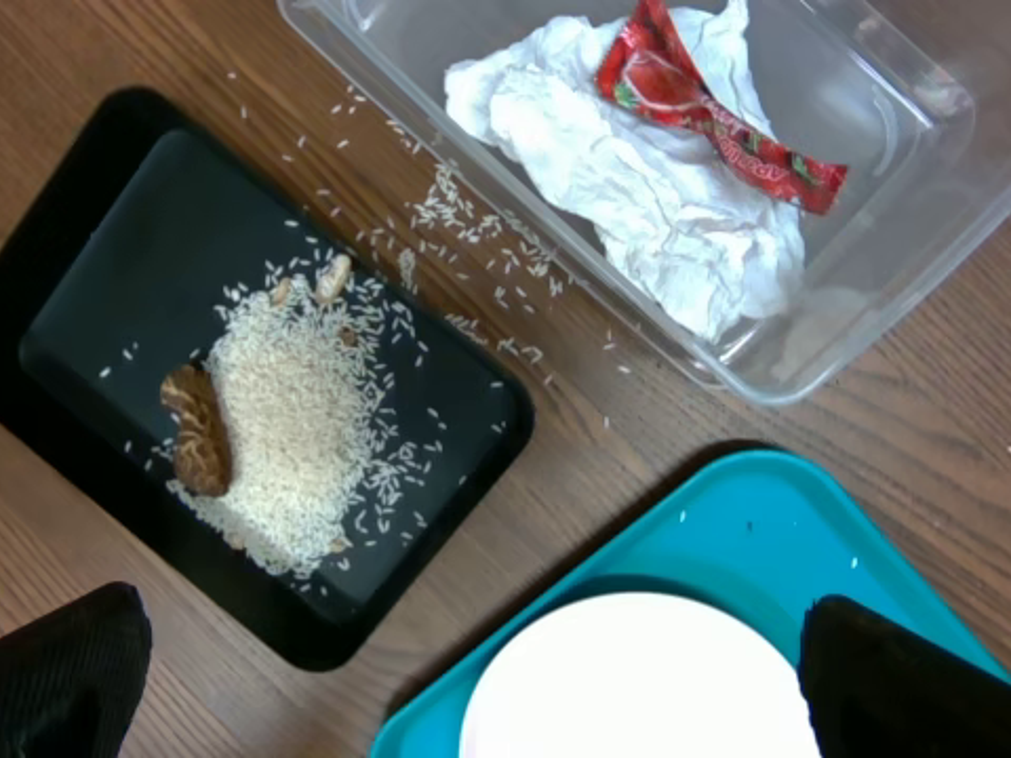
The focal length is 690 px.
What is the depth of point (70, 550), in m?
0.391
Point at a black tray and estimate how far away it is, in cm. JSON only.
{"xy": [154, 228], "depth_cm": 37.3}
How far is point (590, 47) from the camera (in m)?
0.316
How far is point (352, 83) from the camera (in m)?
0.361
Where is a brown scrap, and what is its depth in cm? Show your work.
Location: (203, 455)
Opposite edges: (183, 368), (210, 496)
Apparent size = sqrt((210 - 183)**2 + (496 - 368)**2) = 131 px
Physical size ~ 6.9 cm
Distance from the camera = focal length * physical size / apparent size = 690 * 6.9 / 131 = 36.3 cm
